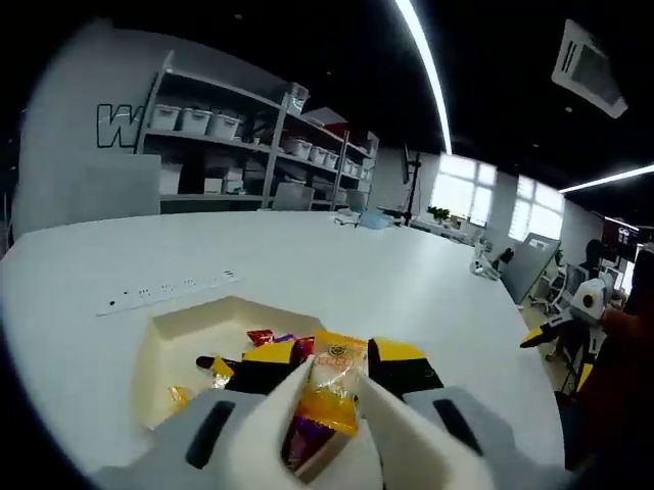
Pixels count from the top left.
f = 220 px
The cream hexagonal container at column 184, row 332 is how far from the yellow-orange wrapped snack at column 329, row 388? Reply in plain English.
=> From the yellow-orange wrapped snack at column 329, row 388 to the cream hexagonal container at column 184, row 332 it is 17.7cm.
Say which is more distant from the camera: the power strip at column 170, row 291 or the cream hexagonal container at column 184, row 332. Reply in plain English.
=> Looking at the power strip at column 170, row 291 and the cream hexagonal container at column 184, row 332, the one further back is the power strip.
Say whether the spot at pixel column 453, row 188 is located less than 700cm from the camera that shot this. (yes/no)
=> yes
